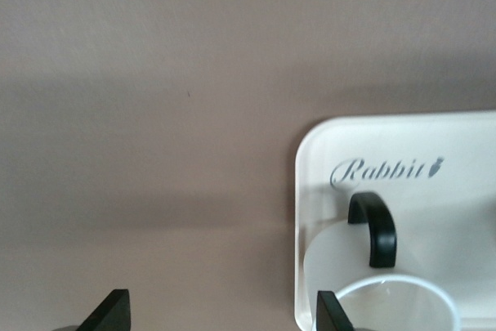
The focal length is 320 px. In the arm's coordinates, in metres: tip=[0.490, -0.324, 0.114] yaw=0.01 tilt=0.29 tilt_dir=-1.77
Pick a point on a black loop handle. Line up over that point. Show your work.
Black loop handle: pixel (375, 228)
Going straight down, the gripper lands at: (239, 209)
Error right in the image ~ 0.091 m
Error up in the image ~ 0.020 m, ignoring height (the point only appears below the landing spot because of the viewpoint)
Image right, in the arm's axes = (cos(yaw), sin(yaw)) = (cos(0.01), sin(0.01)) = (1.000, 0.010)
Image up, in the arm's axes = (-sin(yaw), cos(yaw)) = (-0.010, 1.000)
Move = error right * image right + error up * image up = 0.091 * (1.000, 0.010) + 0.020 * (-0.010, 1.000) = (0.091, 0.021) m
New position = tip + move = (0.490, -0.324) + (0.091, 0.021) = (0.581, -0.303) m
Distance to move = sqrt(0.091**2 + 0.021**2) = 0.093 m
Lined up already (within 0.02 m)? 0.093 >= 0.02, so no
